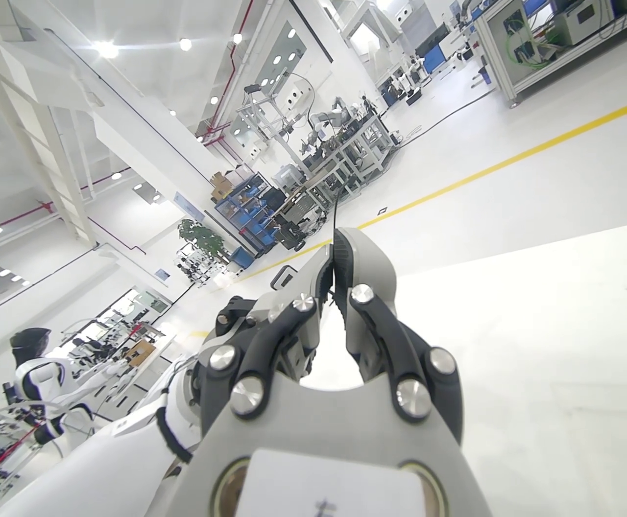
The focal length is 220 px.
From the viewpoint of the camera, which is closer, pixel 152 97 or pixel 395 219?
pixel 395 219

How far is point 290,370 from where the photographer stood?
0.258 ft

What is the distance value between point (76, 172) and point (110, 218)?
1385 mm

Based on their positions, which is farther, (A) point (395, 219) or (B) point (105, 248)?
(B) point (105, 248)

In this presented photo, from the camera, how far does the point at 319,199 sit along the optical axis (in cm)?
429.4

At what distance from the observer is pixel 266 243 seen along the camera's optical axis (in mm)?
5165

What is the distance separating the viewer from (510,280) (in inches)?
13.45

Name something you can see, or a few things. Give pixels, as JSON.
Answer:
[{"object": "zip tie", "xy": [336, 203]}]

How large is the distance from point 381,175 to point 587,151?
2.613 metres

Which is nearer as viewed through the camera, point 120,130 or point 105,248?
point 120,130

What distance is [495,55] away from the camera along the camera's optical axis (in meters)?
2.136

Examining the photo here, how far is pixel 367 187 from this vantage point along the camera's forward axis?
3.829 metres

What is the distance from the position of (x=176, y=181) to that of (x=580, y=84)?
19.001 ft

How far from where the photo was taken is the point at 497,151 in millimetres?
1936

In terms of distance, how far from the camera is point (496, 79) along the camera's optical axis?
89.66 inches

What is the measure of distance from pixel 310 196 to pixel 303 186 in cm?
25.7

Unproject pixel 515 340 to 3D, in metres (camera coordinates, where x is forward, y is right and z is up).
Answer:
(0.280, 0.235, -0.128)

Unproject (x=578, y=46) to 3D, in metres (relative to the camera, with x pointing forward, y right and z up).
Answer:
(1.884, 2.154, 1.713)
